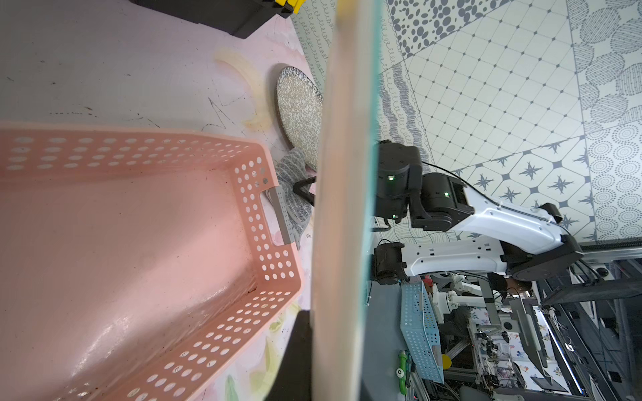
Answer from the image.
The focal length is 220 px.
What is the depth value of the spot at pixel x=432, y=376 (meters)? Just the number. 0.829
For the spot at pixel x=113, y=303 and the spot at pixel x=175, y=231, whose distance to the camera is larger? spot at pixel x=175, y=231
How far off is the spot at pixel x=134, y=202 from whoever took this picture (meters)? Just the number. 0.241
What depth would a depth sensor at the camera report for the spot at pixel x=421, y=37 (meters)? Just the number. 0.626
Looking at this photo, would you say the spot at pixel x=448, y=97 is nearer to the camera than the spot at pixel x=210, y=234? no
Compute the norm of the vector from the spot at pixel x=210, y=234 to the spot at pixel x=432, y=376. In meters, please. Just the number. 0.966
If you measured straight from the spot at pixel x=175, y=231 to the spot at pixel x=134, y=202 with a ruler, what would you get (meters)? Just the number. 0.051
